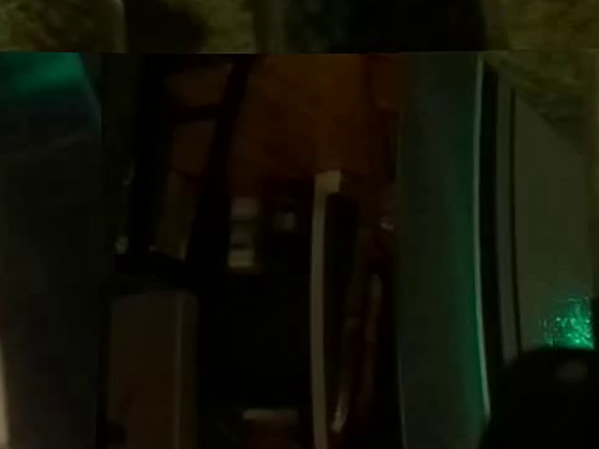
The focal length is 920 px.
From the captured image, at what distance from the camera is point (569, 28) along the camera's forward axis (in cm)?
29.1

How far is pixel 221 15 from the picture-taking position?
25.1 cm

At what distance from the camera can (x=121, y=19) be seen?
0.749 ft

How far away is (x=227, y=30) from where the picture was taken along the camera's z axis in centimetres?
26.1
